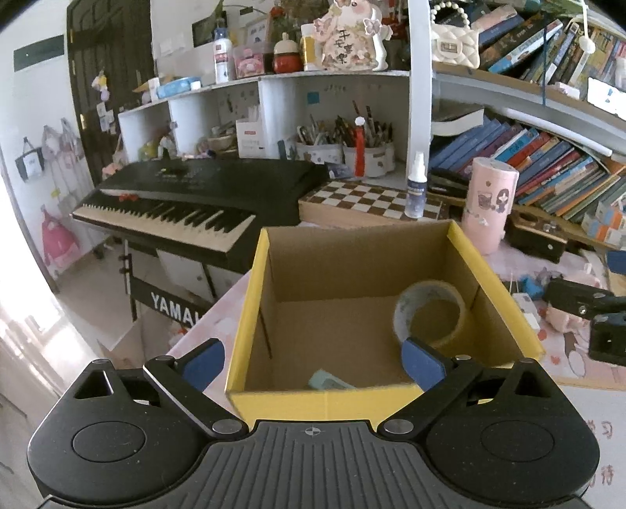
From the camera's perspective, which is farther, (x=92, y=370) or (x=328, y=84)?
(x=328, y=84)

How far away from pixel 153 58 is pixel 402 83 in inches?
45.19

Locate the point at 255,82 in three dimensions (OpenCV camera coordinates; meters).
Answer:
(-0.215, -0.677, 0.886)

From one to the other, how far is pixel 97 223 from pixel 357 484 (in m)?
0.979

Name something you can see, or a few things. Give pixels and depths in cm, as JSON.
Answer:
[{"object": "pink canister", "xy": [488, 204], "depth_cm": 41.9}, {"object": "chessboard", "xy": [372, 199], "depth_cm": 55.6}, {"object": "spray bottle", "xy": [415, 186], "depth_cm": 45.3}, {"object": "yellow tape roll", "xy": [430, 317], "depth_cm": 33.6}, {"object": "black keyboard", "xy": [195, 195], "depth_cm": 66.5}]

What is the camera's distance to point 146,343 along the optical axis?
1.185 meters

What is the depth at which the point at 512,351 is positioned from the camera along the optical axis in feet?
0.676

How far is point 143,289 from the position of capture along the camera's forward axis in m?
1.065

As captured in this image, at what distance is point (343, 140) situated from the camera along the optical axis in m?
0.757

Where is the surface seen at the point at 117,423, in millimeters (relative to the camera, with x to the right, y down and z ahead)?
(-49, 38, 52)

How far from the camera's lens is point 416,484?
0.041 m

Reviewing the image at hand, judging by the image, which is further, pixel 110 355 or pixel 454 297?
pixel 110 355

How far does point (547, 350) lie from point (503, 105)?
25.15 inches

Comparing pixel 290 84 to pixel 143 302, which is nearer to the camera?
pixel 290 84

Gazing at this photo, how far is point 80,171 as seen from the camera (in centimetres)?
164.6

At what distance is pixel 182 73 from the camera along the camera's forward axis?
946 mm

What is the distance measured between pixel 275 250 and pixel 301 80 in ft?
2.419

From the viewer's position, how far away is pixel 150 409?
0.060m
